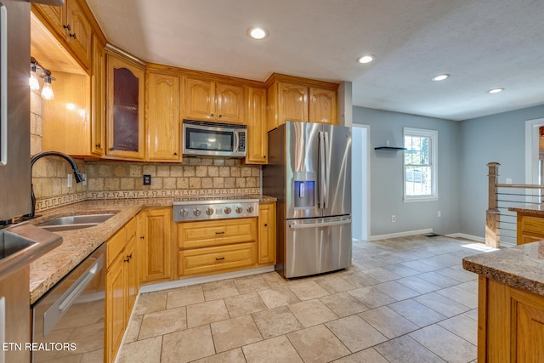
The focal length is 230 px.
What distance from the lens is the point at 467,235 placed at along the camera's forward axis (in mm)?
4887

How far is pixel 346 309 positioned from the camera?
2.04 metres

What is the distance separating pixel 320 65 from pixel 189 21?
4.54 feet

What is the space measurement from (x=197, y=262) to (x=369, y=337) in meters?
1.73

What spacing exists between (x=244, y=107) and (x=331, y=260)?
2.19 meters

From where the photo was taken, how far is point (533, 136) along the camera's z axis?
3.91 meters

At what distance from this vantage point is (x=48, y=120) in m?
1.77

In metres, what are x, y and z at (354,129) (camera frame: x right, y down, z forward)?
(1.58, -0.99, 4.37)

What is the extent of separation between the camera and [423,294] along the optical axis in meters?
2.32

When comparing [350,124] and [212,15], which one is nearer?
[212,15]

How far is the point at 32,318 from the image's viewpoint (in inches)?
23.4

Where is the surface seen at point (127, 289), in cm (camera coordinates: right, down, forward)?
(-105, 78, 167)

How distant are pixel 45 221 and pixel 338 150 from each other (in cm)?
268

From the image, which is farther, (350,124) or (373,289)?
(350,124)

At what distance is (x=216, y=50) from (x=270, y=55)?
0.54 m

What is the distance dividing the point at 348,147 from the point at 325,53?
1098 millimetres

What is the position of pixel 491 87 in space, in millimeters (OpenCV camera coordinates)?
(3047, -1297, 3182)

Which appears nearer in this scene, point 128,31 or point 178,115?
point 128,31

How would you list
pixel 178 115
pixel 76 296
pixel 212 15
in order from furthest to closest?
pixel 178 115 → pixel 212 15 → pixel 76 296

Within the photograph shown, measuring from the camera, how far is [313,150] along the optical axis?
267 cm

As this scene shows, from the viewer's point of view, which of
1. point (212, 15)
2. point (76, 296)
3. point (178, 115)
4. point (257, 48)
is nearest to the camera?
point (76, 296)

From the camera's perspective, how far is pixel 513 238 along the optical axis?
412 cm

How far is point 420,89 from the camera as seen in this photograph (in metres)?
3.29
